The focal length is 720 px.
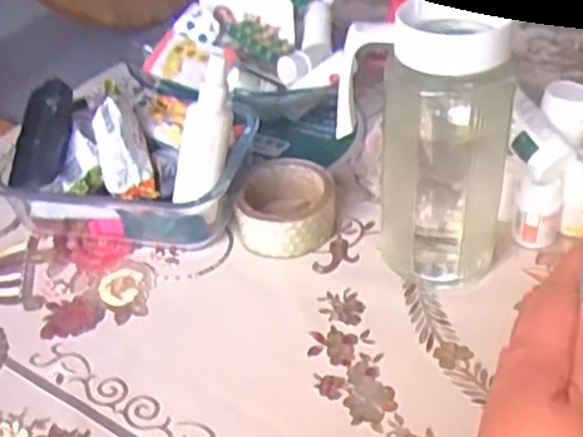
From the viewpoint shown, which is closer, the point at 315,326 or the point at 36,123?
the point at 315,326

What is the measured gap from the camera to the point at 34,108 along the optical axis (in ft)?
2.096

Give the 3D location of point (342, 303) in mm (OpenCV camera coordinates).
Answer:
(39, 65, 551)

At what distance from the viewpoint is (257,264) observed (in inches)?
23.23

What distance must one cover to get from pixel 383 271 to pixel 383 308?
0.135ft

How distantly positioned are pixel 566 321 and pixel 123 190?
38.0 cm

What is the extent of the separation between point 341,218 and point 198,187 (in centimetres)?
13.2

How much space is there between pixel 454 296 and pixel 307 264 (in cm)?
11.7

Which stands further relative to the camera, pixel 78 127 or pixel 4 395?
pixel 78 127

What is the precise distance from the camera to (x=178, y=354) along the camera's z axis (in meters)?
0.521

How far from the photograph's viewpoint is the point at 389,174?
1.725 ft

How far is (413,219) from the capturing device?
21.34 inches

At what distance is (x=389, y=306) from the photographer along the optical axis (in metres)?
0.545

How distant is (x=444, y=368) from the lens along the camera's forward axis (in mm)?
496

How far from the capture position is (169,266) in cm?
59.7

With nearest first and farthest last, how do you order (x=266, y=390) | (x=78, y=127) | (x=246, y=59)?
(x=266, y=390), (x=78, y=127), (x=246, y=59)

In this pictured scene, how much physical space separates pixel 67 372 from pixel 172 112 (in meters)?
0.246

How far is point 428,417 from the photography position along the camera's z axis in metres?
0.467

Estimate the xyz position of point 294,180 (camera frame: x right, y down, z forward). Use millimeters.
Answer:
(2, -34, 650)

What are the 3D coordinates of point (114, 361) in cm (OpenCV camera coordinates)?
(-12.9, 10.5, 51.9)

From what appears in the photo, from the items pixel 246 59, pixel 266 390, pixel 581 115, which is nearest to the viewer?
pixel 266 390

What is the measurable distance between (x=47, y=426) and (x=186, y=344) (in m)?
0.112

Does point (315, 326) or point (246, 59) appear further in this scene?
point (246, 59)
